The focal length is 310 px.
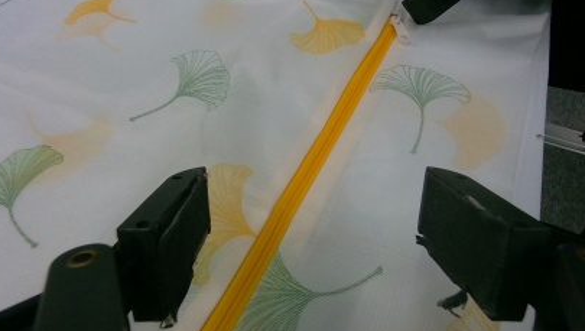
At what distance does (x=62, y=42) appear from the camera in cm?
22.6

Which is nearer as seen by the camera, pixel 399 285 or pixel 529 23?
pixel 399 285

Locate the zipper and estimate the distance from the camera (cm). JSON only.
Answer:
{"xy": [302, 187], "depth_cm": 15.4}

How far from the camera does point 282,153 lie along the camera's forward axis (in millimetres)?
166

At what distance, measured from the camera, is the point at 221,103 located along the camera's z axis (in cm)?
18.9

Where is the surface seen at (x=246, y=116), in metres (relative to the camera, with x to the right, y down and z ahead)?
(-0.027, -0.029, 0.182)

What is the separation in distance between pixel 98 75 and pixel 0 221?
0.343ft

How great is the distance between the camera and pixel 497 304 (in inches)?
2.64

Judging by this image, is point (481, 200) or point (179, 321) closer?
point (481, 200)

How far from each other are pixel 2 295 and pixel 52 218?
0.111 feet

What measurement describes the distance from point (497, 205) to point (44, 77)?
257 mm

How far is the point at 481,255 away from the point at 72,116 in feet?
0.692

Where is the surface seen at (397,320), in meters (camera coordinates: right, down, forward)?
(0.041, 0.060, 0.122)

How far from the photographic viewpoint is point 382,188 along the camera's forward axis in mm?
153

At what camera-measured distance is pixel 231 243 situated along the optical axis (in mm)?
137

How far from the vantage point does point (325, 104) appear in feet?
0.609

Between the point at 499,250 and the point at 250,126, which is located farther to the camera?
the point at 250,126

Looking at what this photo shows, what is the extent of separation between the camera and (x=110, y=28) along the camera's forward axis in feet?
0.776
